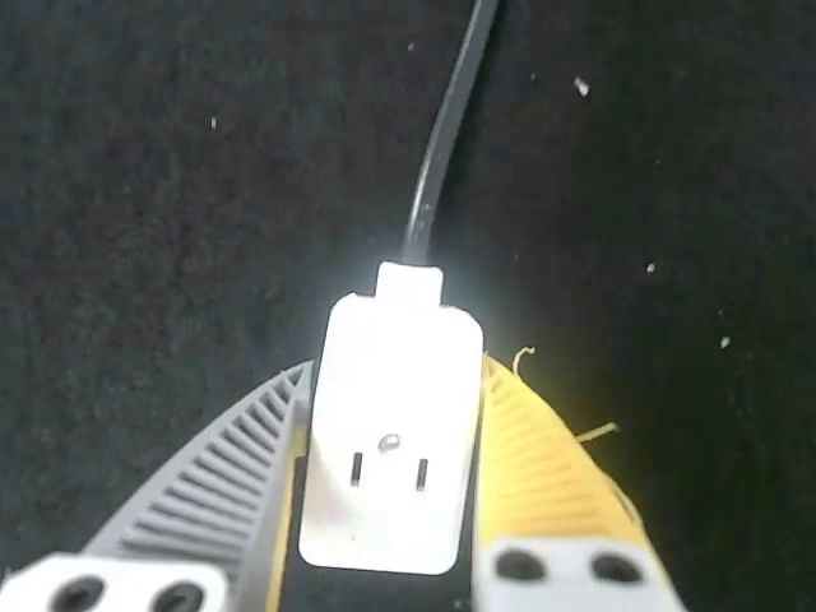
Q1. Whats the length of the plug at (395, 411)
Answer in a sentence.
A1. In the real world, the longest dimension of the plug at (395, 411) is about 0.054 meters.

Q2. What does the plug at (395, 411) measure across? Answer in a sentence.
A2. The width of the plug at (395, 411) is 0.029 meters.

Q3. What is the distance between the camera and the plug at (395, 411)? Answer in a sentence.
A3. The z-distance from the camera to the plug at (395, 411) is 0.103 meters.

